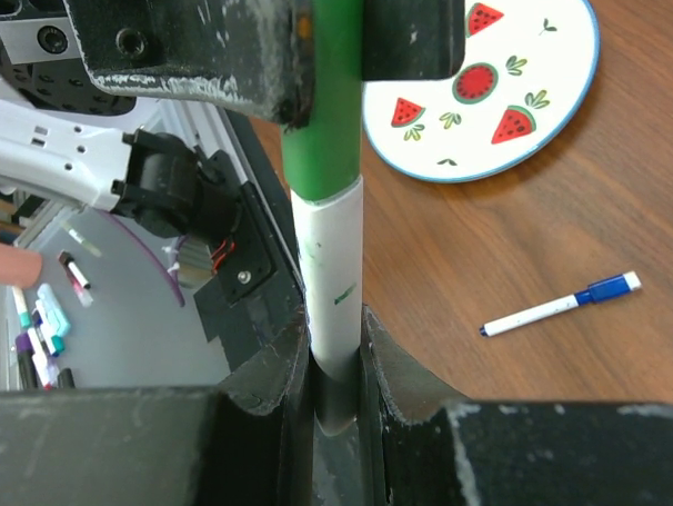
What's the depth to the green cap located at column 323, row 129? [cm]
About 6.4 centimetres.
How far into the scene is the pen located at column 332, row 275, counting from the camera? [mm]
About 87 millimetres.
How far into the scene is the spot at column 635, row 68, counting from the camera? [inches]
About 13.0 inches.
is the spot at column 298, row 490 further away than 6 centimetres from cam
Yes.
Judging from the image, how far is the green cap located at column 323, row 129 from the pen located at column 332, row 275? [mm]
About 32 millimetres.
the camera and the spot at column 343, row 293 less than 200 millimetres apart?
Yes.
